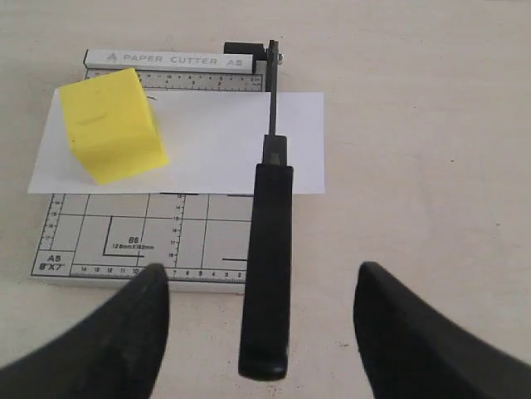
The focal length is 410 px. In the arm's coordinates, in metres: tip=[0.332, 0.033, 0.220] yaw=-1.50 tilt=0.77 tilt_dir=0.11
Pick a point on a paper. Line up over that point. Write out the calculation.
Paper: pixel (212, 130)
Going straight down, the gripper lands at: (265, 307)
Error right in the picture: about -0.052 m
Error up in the picture: about 0.174 m
Picture right, in the arm's axes = (cos(yaw), sin(yaw)) = (cos(-1.50), sin(-1.50)) = (0.071, -0.997)
Picture up, in the arm's axes = (-sin(yaw), cos(yaw)) = (0.997, 0.071)
Move = error right * picture right + error up * picture up = -0.052 * (0.071, -0.997) + 0.174 * (0.997, 0.071) = (0.170, 0.064) m
Target = tip + move = (0.332, 0.033) + (0.170, 0.064) = (0.502, 0.097) m
Distance to move = sqrt(0.170^2 + 0.064^2) = 0.182 m
Lined up to begin with (within 0.02 m)? 0.182 >= 0.02, so no
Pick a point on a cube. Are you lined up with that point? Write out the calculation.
Cube: pixel (113, 135)
Going straight down, the gripper lands at: (265, 307)
Error right in the picture: about -0.116 m
Error up in the picture: about 0.136 m
Picture right, in the arm's axes = (cos(yaw), sin(yaw)) = (cos(-1.50), sin(-1.50)) = (0.071, -0.997)
Picture up, in the arm's axes = (-sin(yaw), cos(yaw)) = (0.997, 0.071)
Move = error right * picture right + error up * picture up = -0.116 * (0.071, -0.997) + 0.136 * (0.997, 0.071) = (0.127, 0.125) m
Target = tip + move = (0.332, 0.033) + (0.127, 0.125) = (0.459, 0.158) m
Distance to move = sqrt(0.127^2 + 0.125^2) = 0.178 m
Lined up (within 0.02 m)? 0.178 >= 0.02, so no
